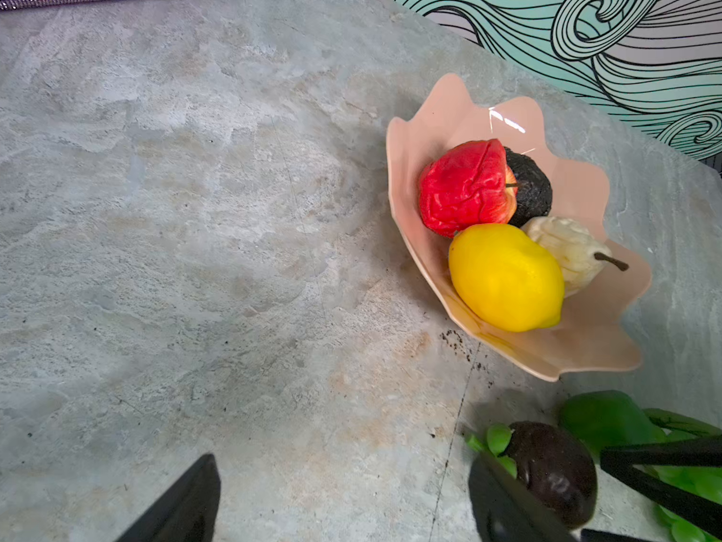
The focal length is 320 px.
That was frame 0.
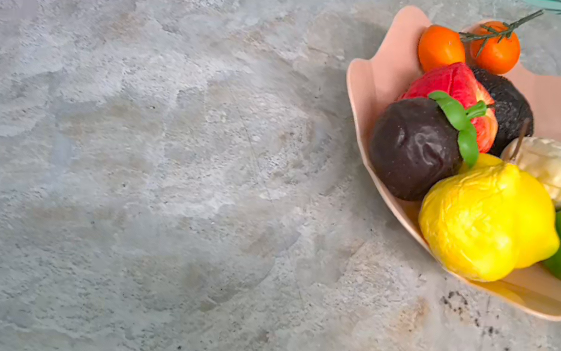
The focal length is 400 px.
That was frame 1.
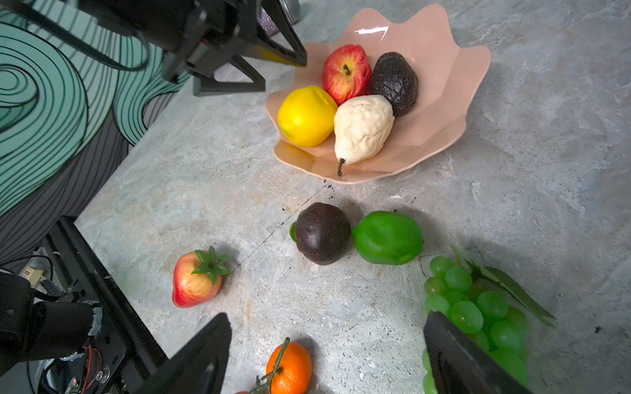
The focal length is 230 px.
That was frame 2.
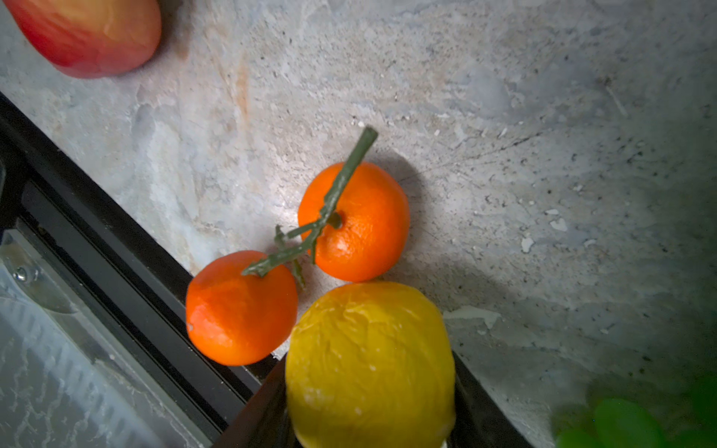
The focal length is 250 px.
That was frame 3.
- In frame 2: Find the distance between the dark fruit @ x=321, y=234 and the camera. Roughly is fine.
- 21 cm
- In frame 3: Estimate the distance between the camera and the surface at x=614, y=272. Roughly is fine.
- 9 cm
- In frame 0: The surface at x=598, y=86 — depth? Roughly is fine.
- 56 cm
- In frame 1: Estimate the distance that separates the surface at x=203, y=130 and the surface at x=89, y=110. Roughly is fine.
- 7 cm
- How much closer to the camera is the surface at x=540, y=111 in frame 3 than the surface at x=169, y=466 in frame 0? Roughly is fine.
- 7 cm
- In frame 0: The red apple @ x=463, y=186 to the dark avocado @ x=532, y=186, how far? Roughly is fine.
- 8 cm
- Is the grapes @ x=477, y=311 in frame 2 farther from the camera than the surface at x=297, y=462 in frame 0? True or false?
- false
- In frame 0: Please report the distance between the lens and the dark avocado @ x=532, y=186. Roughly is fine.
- 28 cm
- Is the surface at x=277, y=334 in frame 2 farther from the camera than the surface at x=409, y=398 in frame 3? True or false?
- true
